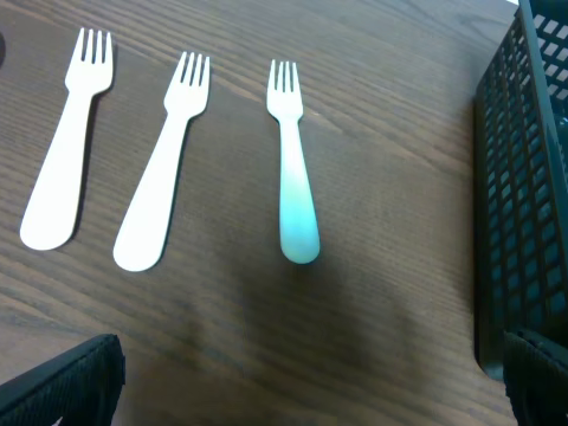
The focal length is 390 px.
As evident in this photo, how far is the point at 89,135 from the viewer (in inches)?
9.45

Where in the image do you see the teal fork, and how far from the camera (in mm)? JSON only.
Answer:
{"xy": [292, 178], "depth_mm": 246}

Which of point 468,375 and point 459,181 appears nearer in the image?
point 468,375

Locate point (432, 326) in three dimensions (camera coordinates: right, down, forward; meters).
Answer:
(0.084, 0.064, 0.209)

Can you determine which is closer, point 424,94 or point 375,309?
point 375,309

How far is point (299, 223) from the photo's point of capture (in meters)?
0.228

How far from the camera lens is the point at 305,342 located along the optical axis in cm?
19.4

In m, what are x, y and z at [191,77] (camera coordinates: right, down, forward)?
(-0.065, -0.096, 0.278)

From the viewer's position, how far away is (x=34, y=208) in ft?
0.677

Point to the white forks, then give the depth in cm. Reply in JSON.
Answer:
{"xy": [64, 154], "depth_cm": 22.6}

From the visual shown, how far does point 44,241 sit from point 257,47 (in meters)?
0.212

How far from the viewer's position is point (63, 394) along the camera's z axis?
3.07 inches

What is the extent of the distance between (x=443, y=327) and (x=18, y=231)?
0.228 m

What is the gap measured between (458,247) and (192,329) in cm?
17.0

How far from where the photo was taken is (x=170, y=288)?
0.650 ft

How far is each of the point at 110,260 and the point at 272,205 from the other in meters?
0.092

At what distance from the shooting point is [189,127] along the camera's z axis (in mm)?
257

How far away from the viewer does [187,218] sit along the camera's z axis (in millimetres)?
221

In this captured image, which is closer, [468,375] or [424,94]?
[468,375]
